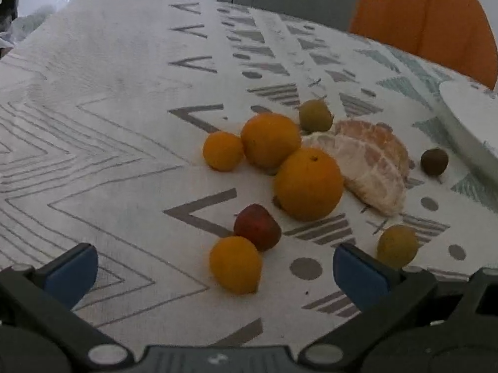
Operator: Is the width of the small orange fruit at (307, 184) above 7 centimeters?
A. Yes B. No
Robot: B. No
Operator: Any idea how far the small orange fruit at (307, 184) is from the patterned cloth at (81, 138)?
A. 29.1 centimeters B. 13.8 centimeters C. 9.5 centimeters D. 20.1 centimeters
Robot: B. 13.8 centimeters
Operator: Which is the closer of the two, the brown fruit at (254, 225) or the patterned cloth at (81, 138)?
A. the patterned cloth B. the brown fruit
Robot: B. the brown fruit
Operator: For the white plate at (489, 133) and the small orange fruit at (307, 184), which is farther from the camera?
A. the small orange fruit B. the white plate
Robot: B. the white plate
